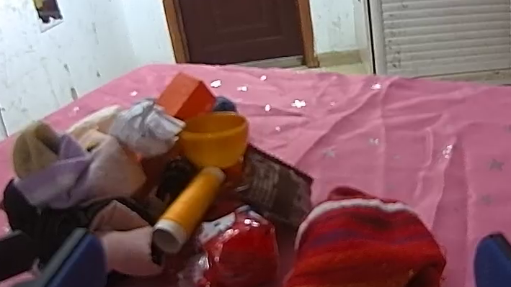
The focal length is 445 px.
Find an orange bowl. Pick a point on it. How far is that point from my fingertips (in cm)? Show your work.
Where the fingertips would meet: pixel (293, 239), depth ~ 12.9 cm
Orange bowl: pixel (217, 138), depth ~ 23.9 cm
Forward = object depth - fingertip depth = 23.9 - 12.9 = 11.0 cm
Right of the fingertips ~ -4.0 cm
Down from the fingertips ~ -2.5 cm
Distance = sqrt(forward**2 + right**2 + down**2) = sqrt(11.0**2 + (-4.0)**2 + (-2.5)**2) = 12.0 cm
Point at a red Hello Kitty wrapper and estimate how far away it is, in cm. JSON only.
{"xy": [238, 258], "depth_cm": 18.0}
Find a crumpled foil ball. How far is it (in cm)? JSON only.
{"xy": [152, 124], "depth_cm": 23.7}
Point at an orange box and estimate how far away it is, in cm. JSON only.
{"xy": [192, 95], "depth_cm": 26.9}
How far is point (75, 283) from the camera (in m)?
0.083
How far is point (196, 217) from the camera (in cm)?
21.0
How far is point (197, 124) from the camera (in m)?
0.265
